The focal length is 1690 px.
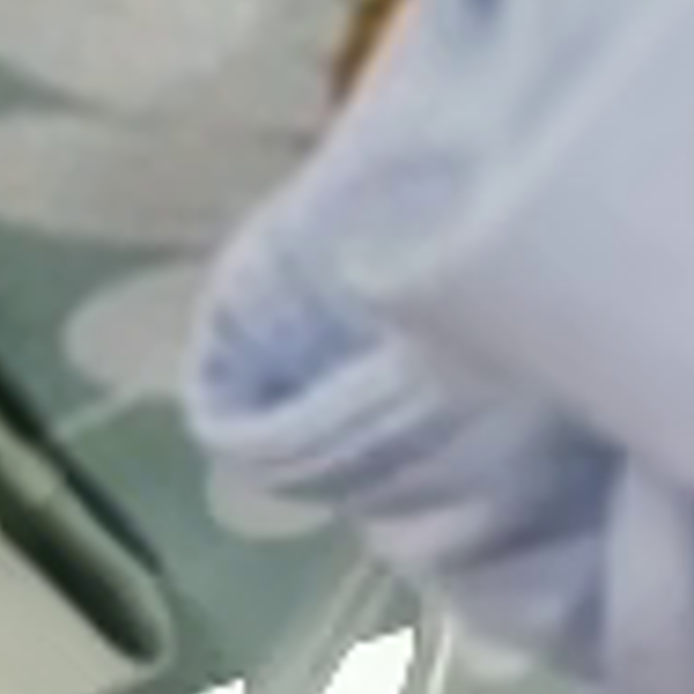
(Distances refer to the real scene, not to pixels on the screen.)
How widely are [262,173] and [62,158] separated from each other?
20mm

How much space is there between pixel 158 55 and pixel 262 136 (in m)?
0.011

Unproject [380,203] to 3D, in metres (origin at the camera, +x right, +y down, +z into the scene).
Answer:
(0.002, -0.010, 0.120)

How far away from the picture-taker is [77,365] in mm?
168

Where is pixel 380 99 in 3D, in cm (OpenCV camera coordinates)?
(0.2, -1.7, 11.9)

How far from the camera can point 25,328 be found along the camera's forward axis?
167 millimetres

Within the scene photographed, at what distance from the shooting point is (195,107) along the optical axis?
0.144m

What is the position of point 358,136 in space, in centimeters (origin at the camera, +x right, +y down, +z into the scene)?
(0.1, -1.5, 12.0)

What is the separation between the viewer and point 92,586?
0.620 ft

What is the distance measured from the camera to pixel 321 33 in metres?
0.136

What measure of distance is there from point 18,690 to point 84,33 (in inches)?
3.86

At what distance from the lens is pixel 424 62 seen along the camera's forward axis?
0.383 feet

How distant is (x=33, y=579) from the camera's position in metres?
0.192

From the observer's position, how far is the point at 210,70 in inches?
5.57

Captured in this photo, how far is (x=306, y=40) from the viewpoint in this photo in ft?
0.449

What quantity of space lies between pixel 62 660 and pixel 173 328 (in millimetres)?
61
